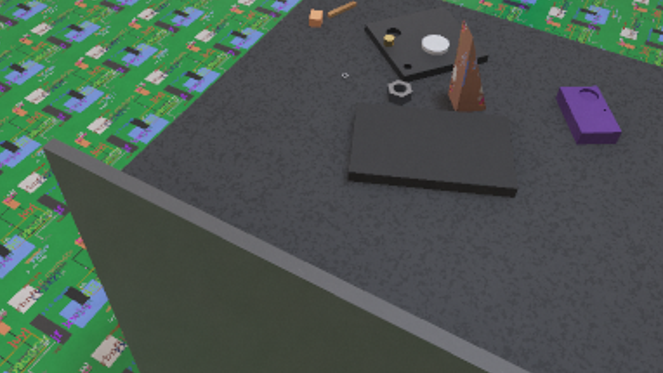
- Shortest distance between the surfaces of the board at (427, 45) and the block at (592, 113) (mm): 143 mm
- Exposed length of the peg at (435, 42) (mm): 9 mm
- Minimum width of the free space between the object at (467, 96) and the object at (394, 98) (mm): 69 mm
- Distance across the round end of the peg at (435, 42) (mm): 50 mm
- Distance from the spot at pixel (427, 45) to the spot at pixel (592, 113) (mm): 310 mm
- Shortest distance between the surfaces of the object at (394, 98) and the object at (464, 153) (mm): 25 mm
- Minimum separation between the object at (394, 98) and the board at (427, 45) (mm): 18 mm
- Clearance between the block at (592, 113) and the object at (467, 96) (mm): 130 mm
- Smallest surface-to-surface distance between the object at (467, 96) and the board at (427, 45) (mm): 53 mm
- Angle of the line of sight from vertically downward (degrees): 40 deg
